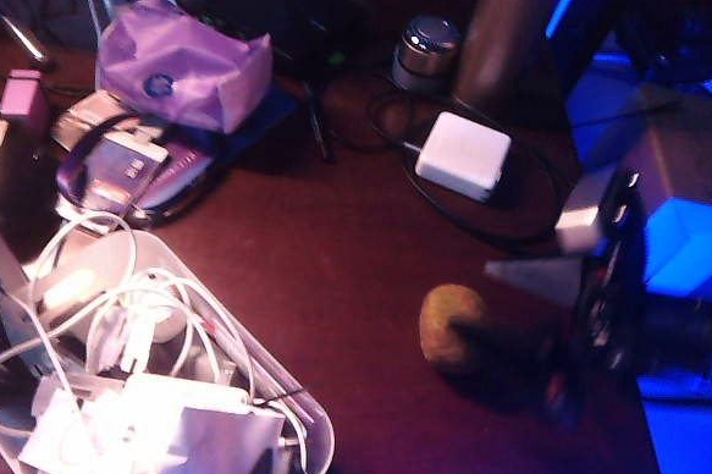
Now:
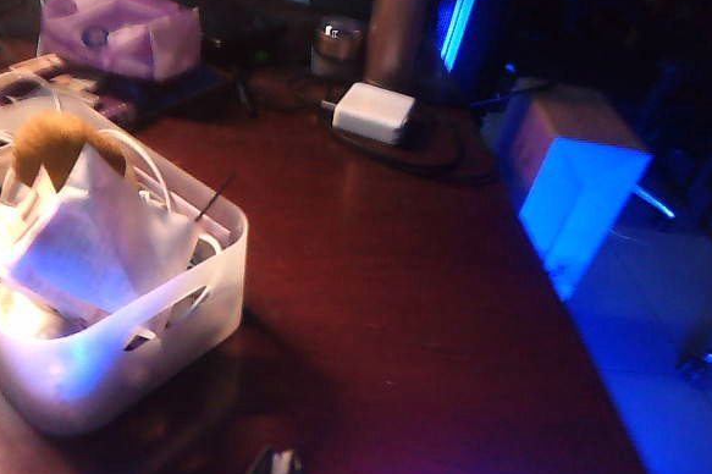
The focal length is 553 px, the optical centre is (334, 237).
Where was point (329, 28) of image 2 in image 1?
[416, 37]
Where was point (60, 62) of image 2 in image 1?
[123, 110]
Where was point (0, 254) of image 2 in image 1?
[97, 469]
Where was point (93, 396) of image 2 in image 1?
out of view
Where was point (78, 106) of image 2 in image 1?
[154, 243]
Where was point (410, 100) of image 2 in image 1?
[505, 141]
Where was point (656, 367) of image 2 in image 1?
out of view
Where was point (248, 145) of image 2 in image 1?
[324, 210]
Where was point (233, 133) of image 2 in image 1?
[308, 192]
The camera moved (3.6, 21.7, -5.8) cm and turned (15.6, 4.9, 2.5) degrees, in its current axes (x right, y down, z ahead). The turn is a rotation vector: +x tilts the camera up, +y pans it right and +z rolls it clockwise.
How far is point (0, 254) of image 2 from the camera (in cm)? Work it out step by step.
Match in image 1: (97, 469)
Lens distortion: small
Corrected for the turn = (97, 469) rotated by (-15.6, -4.9, -2.5) degrees = (4, 707)
Shift in y = 707 − 254 = 453 px
Pixels from centre = 707 − 237 = 470 px
Depth = (focal length × move down − pixels from centre × move ahead) / shift = (553 × 21.7 − 470 × (-5.8)) / 453 = (12000.1 − (-2726)) / 453 = 14726.1 / 453 = 32.5 cm
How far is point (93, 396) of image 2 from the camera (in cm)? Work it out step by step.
Match in image 1: out of view, so can't triangulate
Depth ≈ 30.3 cm
